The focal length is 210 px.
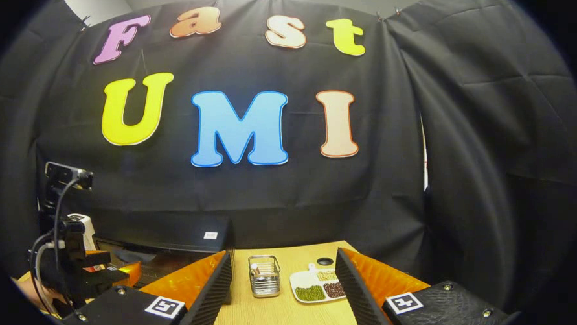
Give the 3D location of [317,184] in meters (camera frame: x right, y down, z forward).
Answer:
(0.103, 0.088, 0.726)

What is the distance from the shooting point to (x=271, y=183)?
69.3 cm

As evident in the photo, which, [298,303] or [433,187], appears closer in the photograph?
[298,303]

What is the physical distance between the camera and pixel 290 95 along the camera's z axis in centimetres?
71.0

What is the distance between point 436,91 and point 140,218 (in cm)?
118.3

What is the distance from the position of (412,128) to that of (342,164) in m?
0.367

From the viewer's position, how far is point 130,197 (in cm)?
58.9

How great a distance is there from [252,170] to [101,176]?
2.016 feet

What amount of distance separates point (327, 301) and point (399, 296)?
0.433 metres

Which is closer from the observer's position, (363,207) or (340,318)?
(340,318)

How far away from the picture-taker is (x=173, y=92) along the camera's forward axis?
2.042 feet

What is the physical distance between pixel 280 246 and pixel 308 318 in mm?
387

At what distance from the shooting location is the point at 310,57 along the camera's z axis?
731 millimetres

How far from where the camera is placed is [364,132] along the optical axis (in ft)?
2.515

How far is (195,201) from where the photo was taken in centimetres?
64.1

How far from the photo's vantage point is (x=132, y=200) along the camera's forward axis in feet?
1.935

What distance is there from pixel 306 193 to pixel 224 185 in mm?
284

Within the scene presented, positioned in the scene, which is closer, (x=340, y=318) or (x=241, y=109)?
(x=340, y=318)

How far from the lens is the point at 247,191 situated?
67.6 cm

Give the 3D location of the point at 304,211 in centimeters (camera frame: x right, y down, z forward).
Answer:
(5.8, 19.4, 71.6)

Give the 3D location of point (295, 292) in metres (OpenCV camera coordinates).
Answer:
(0.021, 0.354, 0.412)
